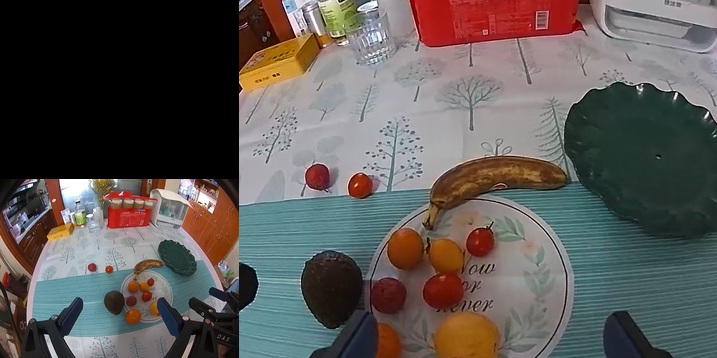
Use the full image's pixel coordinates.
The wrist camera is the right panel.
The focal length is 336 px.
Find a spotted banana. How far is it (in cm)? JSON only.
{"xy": [495, 179], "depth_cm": 34.6}
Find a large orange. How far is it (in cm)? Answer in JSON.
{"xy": [466, 344], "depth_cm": 24.5}
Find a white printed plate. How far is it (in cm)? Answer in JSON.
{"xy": [534, 280], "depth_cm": 31.5}
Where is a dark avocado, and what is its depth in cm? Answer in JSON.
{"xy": [332, 288], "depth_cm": 27.1}
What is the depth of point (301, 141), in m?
0.447
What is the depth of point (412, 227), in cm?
35.5
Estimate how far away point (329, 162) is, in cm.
41.7
